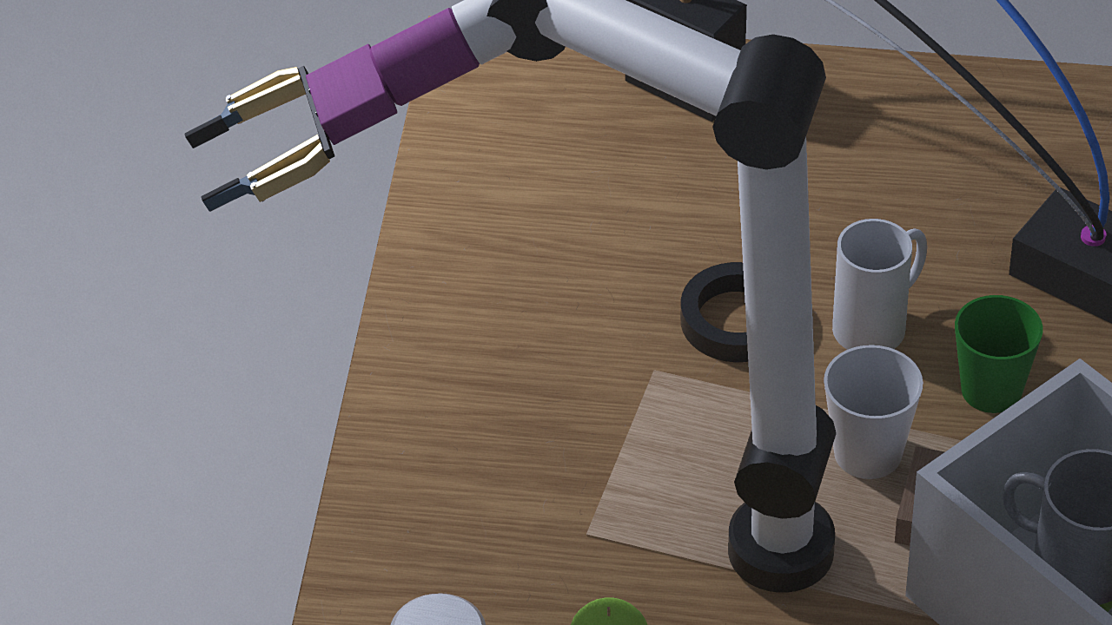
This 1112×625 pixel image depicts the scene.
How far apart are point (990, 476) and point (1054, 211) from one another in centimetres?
39.9

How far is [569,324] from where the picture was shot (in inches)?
132.95

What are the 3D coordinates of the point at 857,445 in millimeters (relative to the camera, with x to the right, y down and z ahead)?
(273, 121, 3195)

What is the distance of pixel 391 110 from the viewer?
2.989 m

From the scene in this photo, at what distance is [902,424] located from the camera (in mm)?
3176

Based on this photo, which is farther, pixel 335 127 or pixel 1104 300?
pixel 1104 300

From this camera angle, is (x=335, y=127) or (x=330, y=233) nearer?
(x=335, y=127)

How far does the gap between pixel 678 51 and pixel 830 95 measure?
783 mm

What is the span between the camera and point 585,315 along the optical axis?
3384 mm

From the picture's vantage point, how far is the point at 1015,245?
3377 mm

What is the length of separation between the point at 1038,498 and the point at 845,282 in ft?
0.909

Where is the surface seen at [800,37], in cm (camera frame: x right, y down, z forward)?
(34.3, -38.6, 494.8)

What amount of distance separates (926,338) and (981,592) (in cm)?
38.9

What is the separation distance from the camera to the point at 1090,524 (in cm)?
307.7

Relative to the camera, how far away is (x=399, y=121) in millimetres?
4844

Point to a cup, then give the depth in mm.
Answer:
(871,408), 3258 mm

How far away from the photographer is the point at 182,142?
4823 millimetres

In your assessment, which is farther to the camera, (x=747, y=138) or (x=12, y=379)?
(x=12, y=379)
